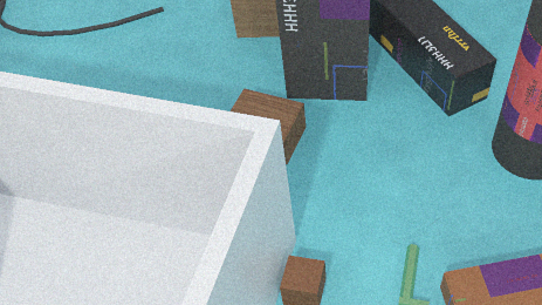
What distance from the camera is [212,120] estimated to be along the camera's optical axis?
330 millimetres

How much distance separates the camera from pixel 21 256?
1.410 feet

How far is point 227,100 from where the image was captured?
510mm

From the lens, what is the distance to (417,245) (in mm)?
396

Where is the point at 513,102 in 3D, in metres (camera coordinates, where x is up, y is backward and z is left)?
(0.034, -0.398, -0.164)

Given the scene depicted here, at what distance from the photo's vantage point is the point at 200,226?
41.9cm

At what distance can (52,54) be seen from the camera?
0.564 m

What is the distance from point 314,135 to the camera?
0.477 metres

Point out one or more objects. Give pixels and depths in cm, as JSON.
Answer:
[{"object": "hex key", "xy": [409, 283], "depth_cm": 37.9}, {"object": "block", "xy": [303, 283], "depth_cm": 37.0}, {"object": "box", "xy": [426, 40], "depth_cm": 47.1}]

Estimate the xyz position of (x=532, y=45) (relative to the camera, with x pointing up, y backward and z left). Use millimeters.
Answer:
(66, -359, -159)

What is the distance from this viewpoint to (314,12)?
436 mm
